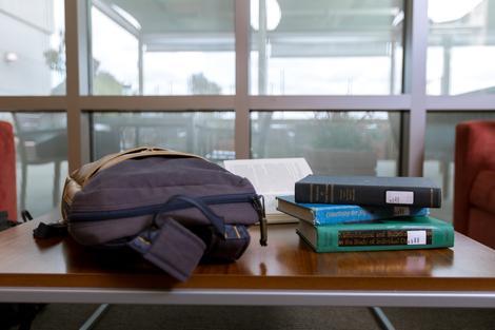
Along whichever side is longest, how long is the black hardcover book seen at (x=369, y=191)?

24.1 centimetres

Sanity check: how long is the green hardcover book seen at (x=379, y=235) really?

24.8 centimetres

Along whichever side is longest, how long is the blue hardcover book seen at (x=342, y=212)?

24.7 centimetres

